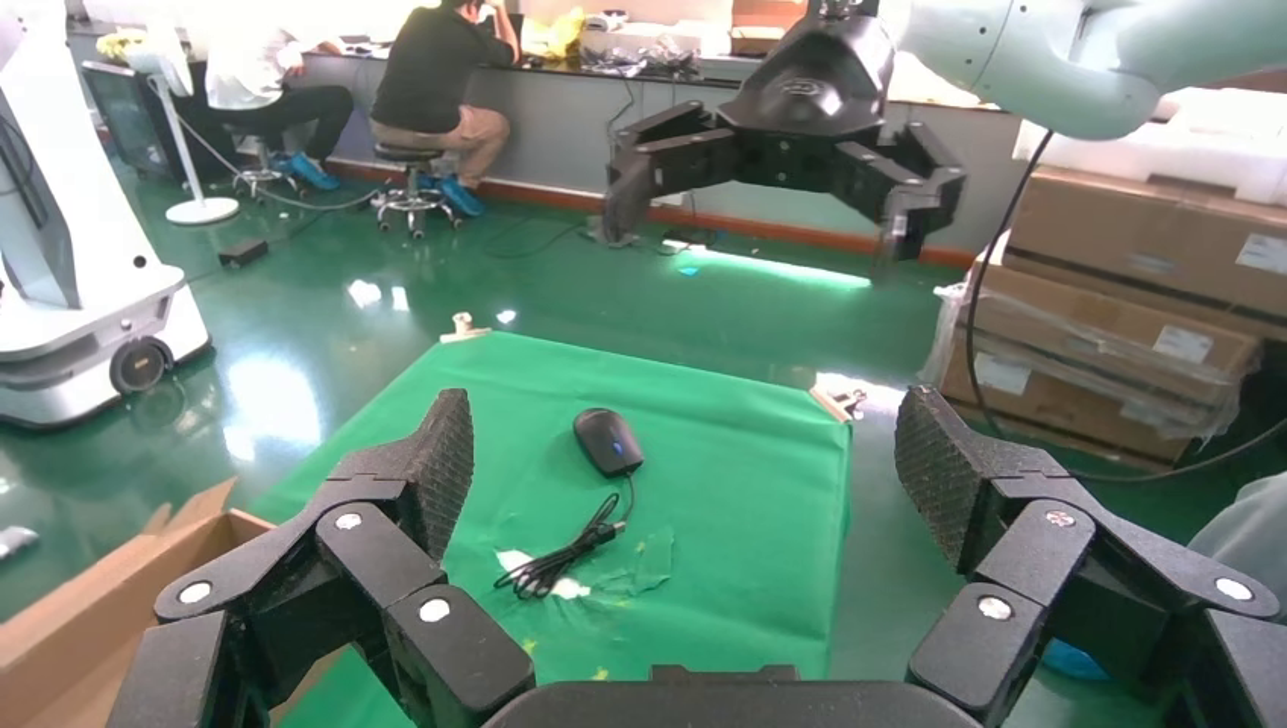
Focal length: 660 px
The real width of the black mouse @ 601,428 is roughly 6 centimeters.
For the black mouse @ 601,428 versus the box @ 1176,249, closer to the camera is the black mouse.
